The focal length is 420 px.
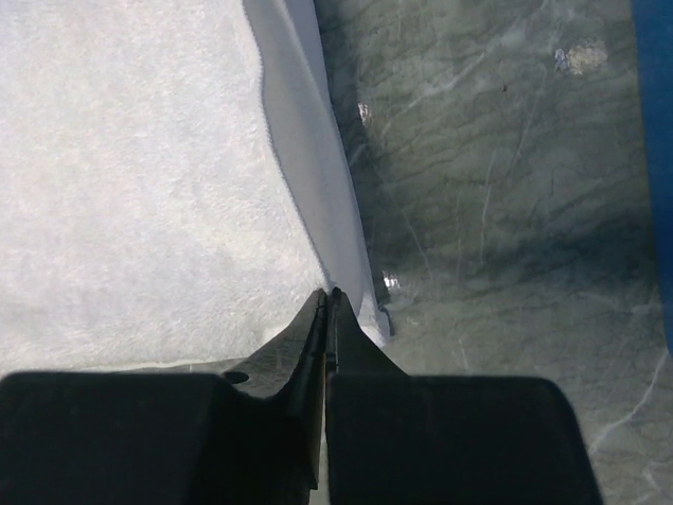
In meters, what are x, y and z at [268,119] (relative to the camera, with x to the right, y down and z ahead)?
(-0.028, -0.056, 0.175)

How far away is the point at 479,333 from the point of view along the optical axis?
0.193 metres

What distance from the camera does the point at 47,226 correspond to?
0.231m

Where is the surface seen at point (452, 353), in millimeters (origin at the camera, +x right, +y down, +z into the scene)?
(56, 49, 200)

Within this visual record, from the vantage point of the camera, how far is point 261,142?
0.592 ft

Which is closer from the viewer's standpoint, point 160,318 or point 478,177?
point 478,177

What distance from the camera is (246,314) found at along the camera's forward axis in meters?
0.206

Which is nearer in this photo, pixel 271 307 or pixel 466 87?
pixel 466 87

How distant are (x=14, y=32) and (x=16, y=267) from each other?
0.127m

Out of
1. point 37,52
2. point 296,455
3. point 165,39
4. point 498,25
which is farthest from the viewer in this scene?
point 37,52

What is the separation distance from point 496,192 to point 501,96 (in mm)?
39

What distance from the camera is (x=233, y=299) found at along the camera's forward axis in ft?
0.677

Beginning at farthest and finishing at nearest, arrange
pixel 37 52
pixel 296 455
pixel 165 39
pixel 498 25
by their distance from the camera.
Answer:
1. pixel 37 52
2. pixel 165 39
3. pixel 498 25
4. pixel 296 455

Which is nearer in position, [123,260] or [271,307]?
[271,307]

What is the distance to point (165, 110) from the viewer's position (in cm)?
19.5

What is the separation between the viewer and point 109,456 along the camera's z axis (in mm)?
30

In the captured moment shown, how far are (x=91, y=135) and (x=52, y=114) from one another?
0.081 ft

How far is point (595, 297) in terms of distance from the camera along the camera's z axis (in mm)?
174

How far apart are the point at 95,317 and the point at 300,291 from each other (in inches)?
5.08

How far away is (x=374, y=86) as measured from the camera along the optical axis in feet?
0.589

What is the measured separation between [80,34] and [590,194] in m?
0.240

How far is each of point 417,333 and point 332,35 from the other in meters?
0.142

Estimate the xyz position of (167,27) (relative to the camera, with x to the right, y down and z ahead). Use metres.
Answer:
(-0.075, -0.100, 0.184)
